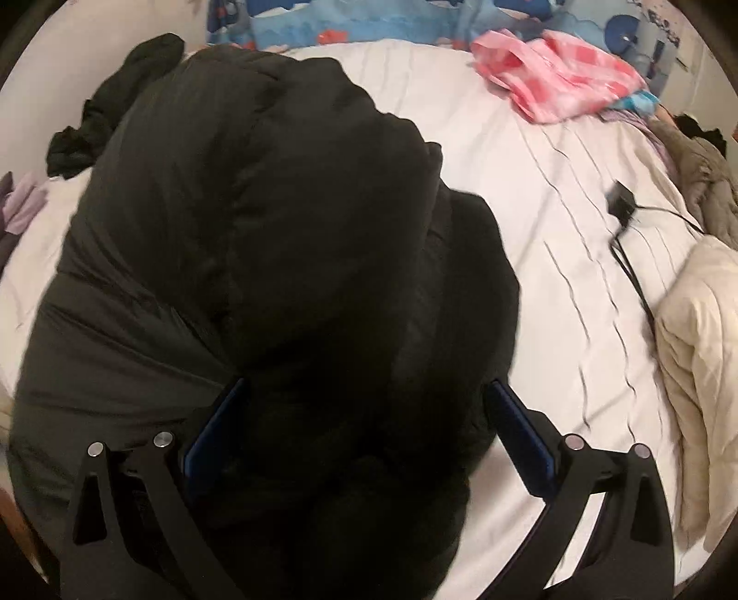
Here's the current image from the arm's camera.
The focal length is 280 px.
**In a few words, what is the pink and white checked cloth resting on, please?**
The white bedding

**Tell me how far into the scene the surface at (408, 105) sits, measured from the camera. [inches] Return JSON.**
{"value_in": 12.4}

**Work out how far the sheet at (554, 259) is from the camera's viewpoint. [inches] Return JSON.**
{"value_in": 6.8}

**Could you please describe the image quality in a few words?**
Slightly soft and grainy

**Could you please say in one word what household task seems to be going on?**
Folding

